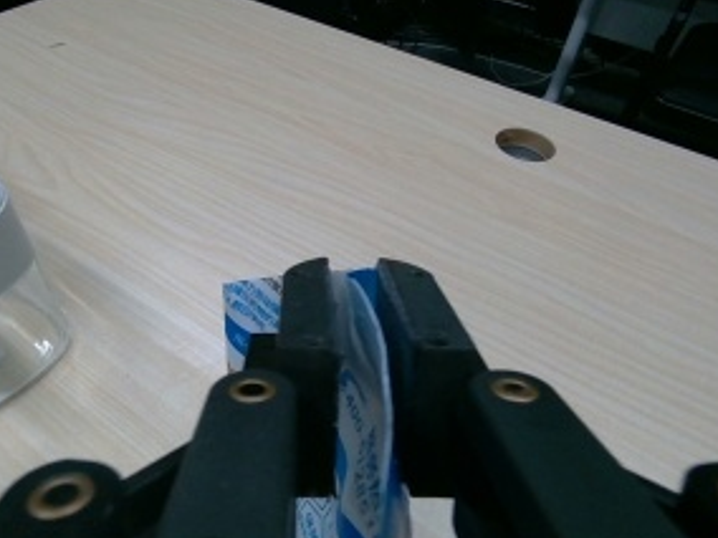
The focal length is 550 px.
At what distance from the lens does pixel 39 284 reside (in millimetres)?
315

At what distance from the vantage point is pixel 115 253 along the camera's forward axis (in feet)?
1.114

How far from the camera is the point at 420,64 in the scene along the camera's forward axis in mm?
559

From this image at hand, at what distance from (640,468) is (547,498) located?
0.268 metres

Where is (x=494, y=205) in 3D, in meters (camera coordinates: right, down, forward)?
(0.098, -0.046, 0.414)

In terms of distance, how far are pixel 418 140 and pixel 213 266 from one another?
0.214m

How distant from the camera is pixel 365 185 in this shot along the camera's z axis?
0.414m

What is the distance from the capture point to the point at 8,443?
24.8cm

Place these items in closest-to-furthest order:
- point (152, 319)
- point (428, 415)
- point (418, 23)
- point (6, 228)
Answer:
point (428, 415)
point (6, 228)
point (152, 319)
point (418, 23)

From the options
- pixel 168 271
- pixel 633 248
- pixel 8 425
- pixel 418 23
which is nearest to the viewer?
pixel 8 425

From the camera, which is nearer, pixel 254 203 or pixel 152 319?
pixel 152 319

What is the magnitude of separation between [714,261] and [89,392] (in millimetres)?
407

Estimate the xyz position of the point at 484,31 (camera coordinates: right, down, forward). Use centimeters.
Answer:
(41.9, -80.7, 190.9)

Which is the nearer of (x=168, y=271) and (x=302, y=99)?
(x=168, y=271)

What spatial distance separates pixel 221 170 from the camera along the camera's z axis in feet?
1.340

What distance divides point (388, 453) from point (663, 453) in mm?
264

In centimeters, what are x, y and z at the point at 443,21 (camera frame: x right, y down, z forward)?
(29.1, -86.8, 195.6)

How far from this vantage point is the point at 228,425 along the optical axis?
6.2cm

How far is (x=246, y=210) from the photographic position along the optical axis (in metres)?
0.380

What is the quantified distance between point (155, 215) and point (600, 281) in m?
0.298

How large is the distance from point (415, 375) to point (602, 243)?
358 mm

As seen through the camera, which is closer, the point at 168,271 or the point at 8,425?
the point at 8,425

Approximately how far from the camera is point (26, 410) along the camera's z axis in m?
0.261
